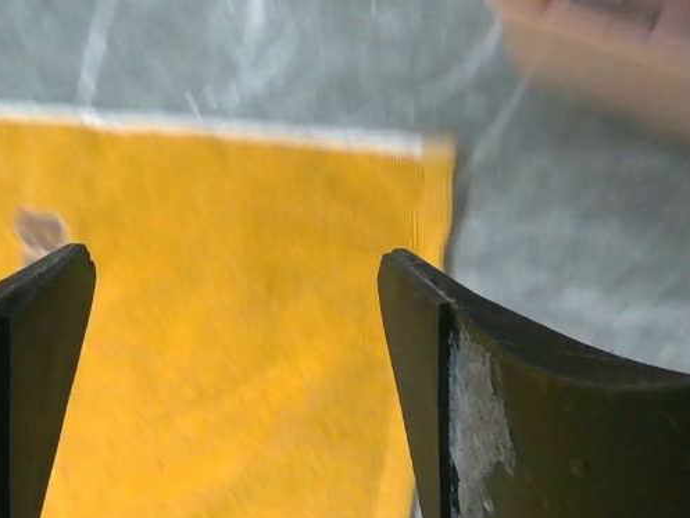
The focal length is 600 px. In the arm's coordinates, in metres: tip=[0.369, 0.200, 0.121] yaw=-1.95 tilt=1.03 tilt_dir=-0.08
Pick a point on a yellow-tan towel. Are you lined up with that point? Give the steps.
Yellow-tan towel: pixel (236, 222)
Spot straight below the gripper: (369, 251)
Offset right in the image ≈ -0.063 m
Offset up in the image ≈ 0.014 m
Image right, in the arm's axes = (cos(yaw), sin(yaw)) = (cos(-1.95), sin(-1.95)) = (-0.370, -0.929)
Image up, in the arm's axes = (-sin(yaw), cos(yaw)) = (0.929, -0.370)
Move = offset right × image right + offset up × image up = -0.063 × (-0.370, -0.929) + 0.014 × (0.929, -0.370) = (0.036, 0.053) m
New position = tip + move = (0.369, 0.200) + (0.036, 0.053) = (0.405, 0.253) m
Length of the move = √(0.036² + 0.053²) = 0.064 m
Lined up (within 0.02 m)? 0.064 ≥ 0.02, so no
